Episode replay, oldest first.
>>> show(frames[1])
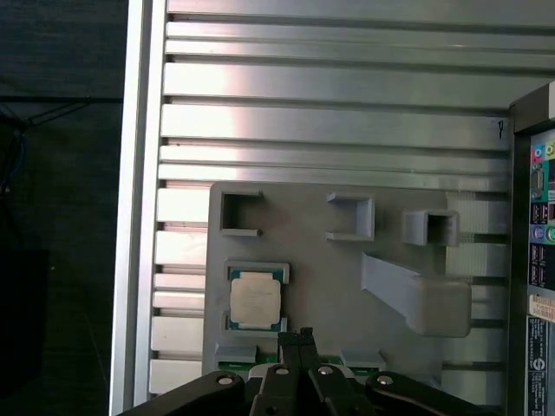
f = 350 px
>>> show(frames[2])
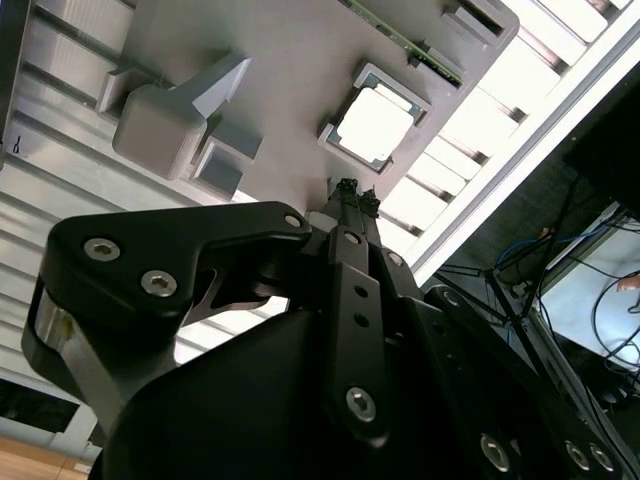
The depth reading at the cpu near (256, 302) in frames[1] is 29.6 centimeters.
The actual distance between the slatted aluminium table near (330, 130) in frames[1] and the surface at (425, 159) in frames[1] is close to 9.3 centimeters.
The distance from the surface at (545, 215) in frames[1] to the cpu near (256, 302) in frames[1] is 25.4 centimeters.
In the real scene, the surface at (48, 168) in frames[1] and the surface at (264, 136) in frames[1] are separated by 117.7 centimeters, point to point.
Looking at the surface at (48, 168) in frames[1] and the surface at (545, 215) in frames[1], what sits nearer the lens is the surface at (545, 215) in frames[1].
